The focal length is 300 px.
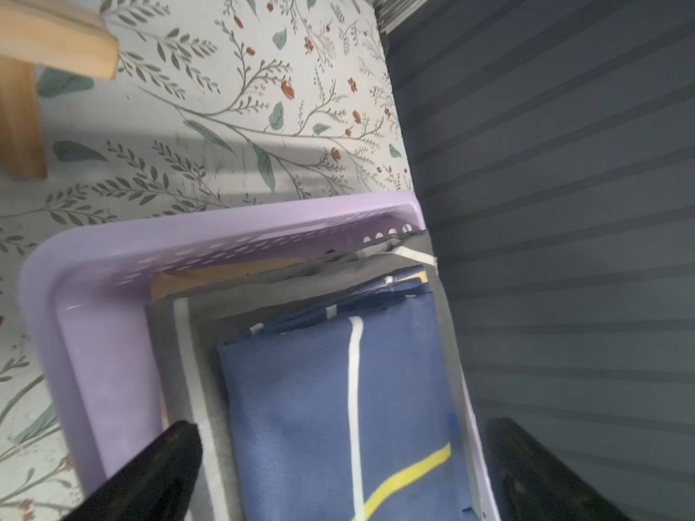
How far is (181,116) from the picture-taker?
207mm

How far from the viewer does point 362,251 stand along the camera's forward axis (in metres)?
0.201

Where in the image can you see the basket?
(95,282)

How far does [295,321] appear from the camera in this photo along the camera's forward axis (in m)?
0.145

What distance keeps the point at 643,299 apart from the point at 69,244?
508mm

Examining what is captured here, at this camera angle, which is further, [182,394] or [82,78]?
[82,78]

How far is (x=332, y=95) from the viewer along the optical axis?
13.29 inches

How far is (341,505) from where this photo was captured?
152 millimetres

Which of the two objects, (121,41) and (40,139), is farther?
(121,41)

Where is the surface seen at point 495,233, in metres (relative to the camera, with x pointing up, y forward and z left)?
(0.037, 0.448, -0.215)

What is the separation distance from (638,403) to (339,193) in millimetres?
431

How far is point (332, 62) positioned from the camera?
0.348m

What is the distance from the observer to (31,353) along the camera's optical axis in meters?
0.135

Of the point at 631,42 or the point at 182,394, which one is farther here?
the point at 631,42

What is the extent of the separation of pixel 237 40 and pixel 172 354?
25.3 centimetres

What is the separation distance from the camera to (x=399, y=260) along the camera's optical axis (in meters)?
0.210

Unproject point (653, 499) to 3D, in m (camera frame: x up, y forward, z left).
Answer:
(-0.274, 0.378, -0.375)

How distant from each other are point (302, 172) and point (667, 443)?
508mm

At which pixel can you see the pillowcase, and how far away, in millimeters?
(304,390), 139 millimeters
